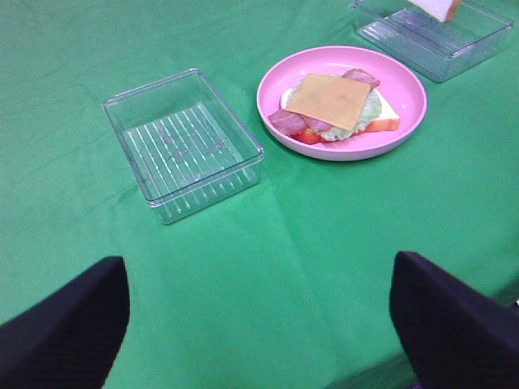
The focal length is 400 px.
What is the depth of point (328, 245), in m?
0.406
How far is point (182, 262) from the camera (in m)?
0.404
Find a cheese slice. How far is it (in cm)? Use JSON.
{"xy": [330, 99], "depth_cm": 50.1}
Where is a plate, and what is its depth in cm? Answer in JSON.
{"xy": [401, 87], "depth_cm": 53.4}
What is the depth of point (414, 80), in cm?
51.8
